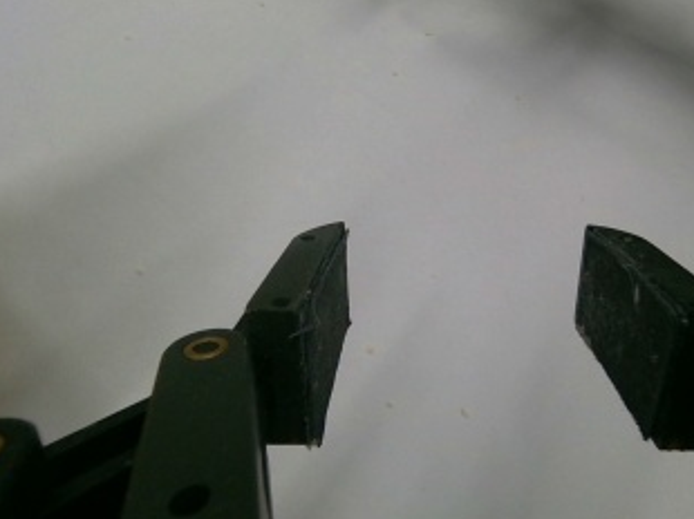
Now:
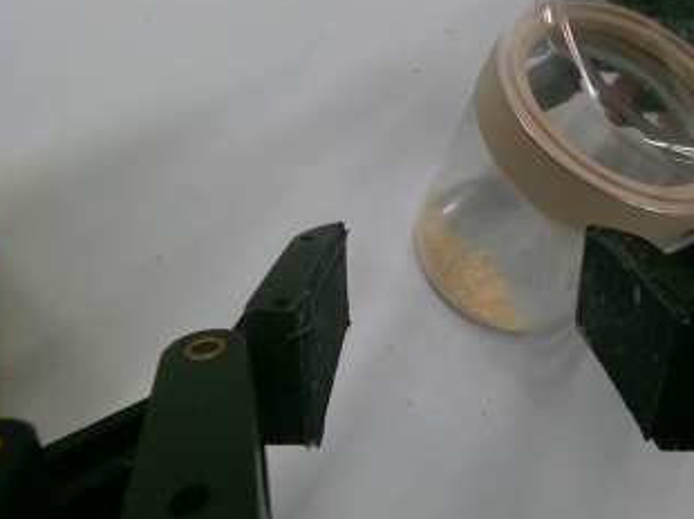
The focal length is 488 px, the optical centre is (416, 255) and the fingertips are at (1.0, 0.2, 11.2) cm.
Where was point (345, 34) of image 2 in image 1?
[325, 42]
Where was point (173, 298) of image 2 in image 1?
[159, 312]
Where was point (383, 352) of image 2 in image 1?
[363, 355]
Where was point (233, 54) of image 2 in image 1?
[212, 68]
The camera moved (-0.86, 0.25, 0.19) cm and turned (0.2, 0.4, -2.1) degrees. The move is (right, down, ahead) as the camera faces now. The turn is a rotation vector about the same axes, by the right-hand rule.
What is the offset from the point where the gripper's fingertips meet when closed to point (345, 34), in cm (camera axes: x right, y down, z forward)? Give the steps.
In image 1: (325, 42)
Lens distortion: small
With the camera's turn undone = (325, 42) rotated by (-0.2, -0.4, 2.1) degrees = (329, 41)
Parallax in x = 329 − 345 = -16 px
Pixels from centre = 329 − 416 = -87 px
Depth = (focal length × move right − pixels from centre × move ahead) ÷ parallax = (488 × (-0.86) − (-87) × 0.19) ÷ (-16) = (-419.68 − (-16.53)) ÷ (-16) = -403.15 ÷ (-16) = 25.2 cm
Right of the camera = (x − centre x) × depth ÷ focal length = (345 − 416) × 25.2 ÷ 488 = -3.7 cm
Down from the camera = (y − centre y) × depth ÷ focal length = (34 − 255) × 25.2 ÷ 488 = -11.4 cm
From the fingertips = (right, down, depth) − fingertips = (-3.7, -11.4, 25.2) − (1.0, 0.2, 11.2) = (-4.7, -11.6, 14.0) cm
Between the fingers? no
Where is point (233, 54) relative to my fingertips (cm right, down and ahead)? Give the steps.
In image 1: (212, 68)
Lens distortion: small
With the camera's turn undone = (212, 68) rotated by (-0.2, -0.4, 2.1) degrees = (215, 62)
Parallax in x = 215 − 233 = -18 px
Pixels from centre = 215 − 416 = -201 px
Depth = (focal length × move right − pixels from centre × move ahead) ÷ parallax = (488 × (-0.86) − (-201) × 0.19) ÷ (-18) = (-419.68 − (-38.19)) ÷ (-18) = -381.49 ÷ (-18) = 21.2 cm
Right of the camera = (x − centre x) × depth ÷ focal length = (233 − 416) × 21.2 ÷ 488 = -8.0 cm
Down from the camera = (y − centre y) × depth ÷ focal length = (54 − 255) × 21.2 ÷ 488 = -8.7 cm
From the fingertips = (right, down, depth) − fingertips = (-8.0, -8.7, 21.2) − (1.0, 0.2, 11.2) = (-9.0, -8.9, 10.0) cm
Between the fingers? no
